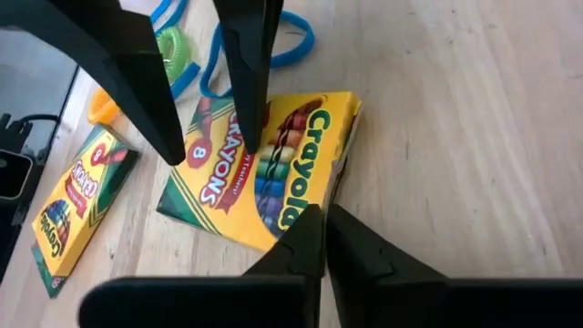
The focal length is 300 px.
Query: Which has the lower depth value, point (x=426, y=123) or point (x=80, y=157)?
Result: Point (x=426, y=123)
Query: Is point (x=137, y=274) out past 12 centimeters from the camera? Write 1 for yes and 0 for no.
Result: 1
Query: What's the z-distance of point (x=351, y=77) from the camera, in cm?
Result: About 13.5 centimeters
